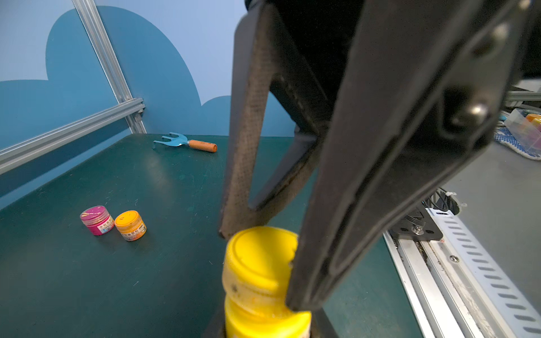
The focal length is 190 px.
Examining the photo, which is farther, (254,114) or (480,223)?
(480,223)

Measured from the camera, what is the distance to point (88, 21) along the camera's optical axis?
480 mm

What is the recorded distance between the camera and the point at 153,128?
64.4cm

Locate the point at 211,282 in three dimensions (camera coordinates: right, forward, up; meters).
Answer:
(-0.070, 0.240, -0.116)

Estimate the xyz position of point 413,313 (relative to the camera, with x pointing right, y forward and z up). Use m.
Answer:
(0.166, 0.214, -0.137)

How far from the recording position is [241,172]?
78 millimetres

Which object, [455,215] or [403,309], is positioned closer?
[403,309]

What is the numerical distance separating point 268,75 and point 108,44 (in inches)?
27.45

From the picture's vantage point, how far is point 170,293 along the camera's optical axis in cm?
23.0

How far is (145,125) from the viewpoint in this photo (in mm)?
642

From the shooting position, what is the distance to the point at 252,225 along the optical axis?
0.090 m

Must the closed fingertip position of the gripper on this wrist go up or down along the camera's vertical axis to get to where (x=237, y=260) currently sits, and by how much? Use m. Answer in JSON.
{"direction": "up", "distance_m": 0.025}

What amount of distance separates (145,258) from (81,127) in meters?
0.407

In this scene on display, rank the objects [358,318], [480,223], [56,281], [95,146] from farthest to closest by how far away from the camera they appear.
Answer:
[95,146]
[480,223]
[56,281]
[358,318]

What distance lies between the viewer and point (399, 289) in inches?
9.21

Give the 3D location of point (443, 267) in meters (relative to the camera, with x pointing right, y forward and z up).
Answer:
(0.236, 0.253, -0.104)

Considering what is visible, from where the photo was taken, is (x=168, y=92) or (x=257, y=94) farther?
(x=168, y=92)

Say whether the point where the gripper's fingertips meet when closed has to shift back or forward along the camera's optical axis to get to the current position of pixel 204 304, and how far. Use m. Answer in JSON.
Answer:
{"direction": "forward", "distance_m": 0.125}

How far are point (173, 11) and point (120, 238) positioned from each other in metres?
0.508

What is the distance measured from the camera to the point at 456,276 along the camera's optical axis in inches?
9.56

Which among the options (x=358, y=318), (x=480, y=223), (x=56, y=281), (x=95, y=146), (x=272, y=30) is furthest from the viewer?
(x=95, y=146)

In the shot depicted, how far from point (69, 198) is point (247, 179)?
19.07 inches

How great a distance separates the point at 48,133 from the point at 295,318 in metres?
0.621

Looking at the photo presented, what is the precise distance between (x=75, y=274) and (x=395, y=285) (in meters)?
0.417

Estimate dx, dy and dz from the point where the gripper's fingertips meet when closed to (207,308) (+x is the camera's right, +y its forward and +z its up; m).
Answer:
(-0.068, 0.122, -0.082)

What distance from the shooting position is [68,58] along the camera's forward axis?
45.9 centimetres

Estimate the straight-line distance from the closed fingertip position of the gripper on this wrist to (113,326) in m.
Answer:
0.220
